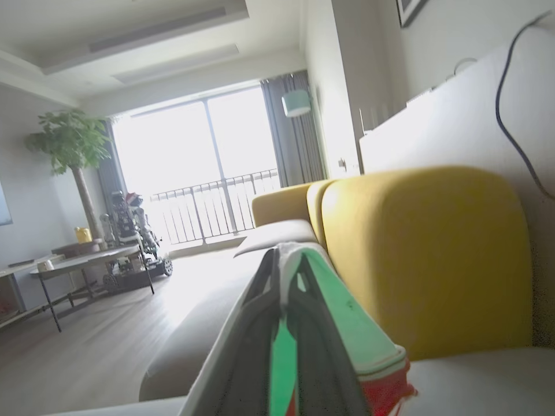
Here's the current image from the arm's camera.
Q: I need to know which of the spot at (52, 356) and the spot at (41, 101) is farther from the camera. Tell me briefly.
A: The spot at (41, 101), by depth.
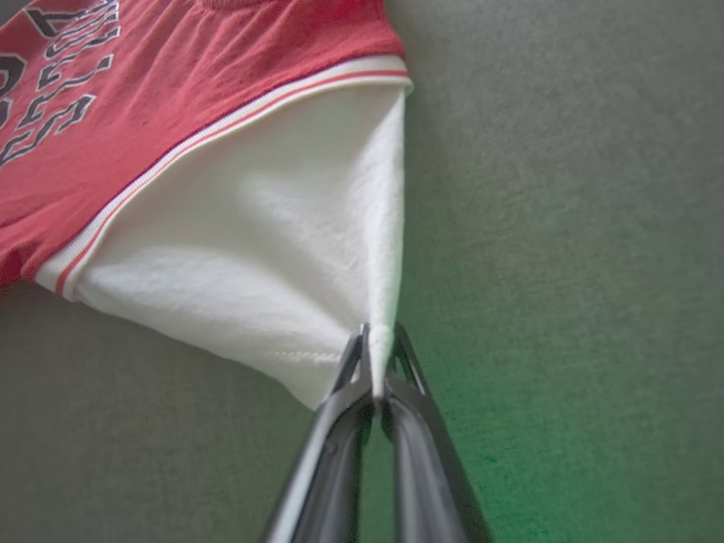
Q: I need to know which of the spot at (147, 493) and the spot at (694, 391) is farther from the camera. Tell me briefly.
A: The spot at (147, 493), by depth.
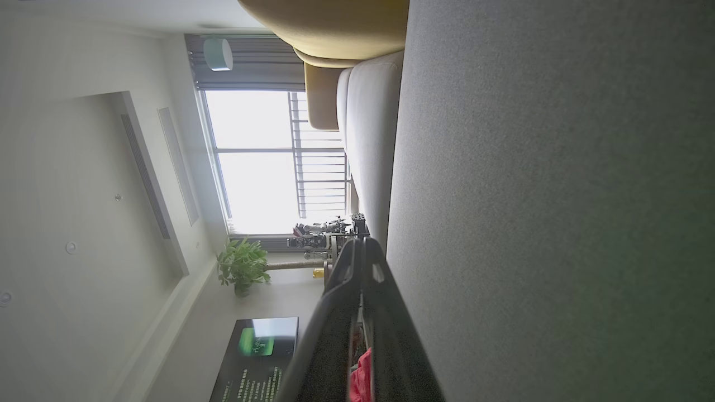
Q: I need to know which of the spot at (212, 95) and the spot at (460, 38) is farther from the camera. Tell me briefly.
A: The spot at (212, 95), by depth.
